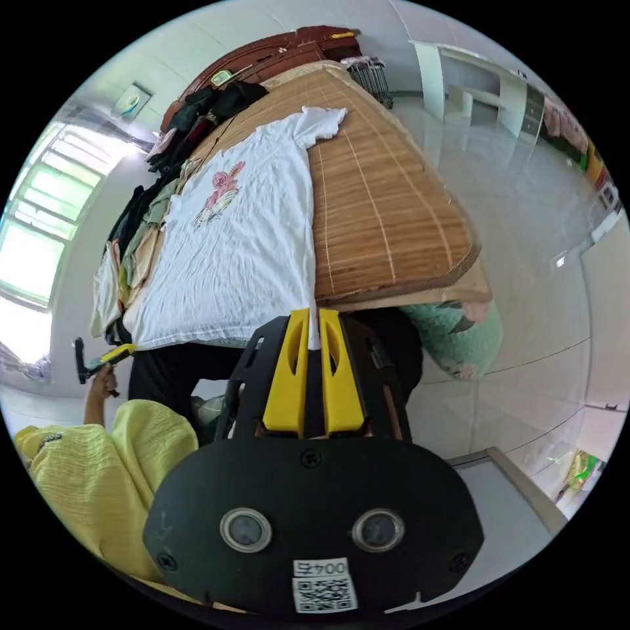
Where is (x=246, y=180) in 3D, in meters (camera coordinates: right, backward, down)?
(-0.186, -0.377, -0.364)

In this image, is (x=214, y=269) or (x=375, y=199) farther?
(x=214, y=269)

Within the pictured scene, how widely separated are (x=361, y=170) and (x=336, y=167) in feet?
0.180

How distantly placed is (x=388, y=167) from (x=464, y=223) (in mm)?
163

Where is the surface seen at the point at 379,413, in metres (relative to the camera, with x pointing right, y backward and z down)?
(0.024, -0.062, 0.035)

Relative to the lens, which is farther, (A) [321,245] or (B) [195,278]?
(B) [195,278]

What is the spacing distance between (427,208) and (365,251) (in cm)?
10.7

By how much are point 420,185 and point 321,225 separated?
0.162m

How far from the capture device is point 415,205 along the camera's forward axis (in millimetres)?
192

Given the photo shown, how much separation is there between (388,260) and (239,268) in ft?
0.748

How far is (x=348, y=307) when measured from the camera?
21.1 centimetres

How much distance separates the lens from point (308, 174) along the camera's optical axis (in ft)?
0.919

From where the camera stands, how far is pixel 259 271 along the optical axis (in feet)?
0.852

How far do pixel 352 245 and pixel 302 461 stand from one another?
22.0cm

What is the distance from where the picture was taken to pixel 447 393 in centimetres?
60.8

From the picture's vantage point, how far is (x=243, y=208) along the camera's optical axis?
0.346 m

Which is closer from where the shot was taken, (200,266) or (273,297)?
(273,297)

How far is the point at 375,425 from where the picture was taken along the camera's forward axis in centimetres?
5.8

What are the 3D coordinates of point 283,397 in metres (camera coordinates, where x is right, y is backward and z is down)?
(-0.013, -0.068, 0.030)

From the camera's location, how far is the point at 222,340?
0.919 ft

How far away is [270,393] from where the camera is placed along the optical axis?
69 mm
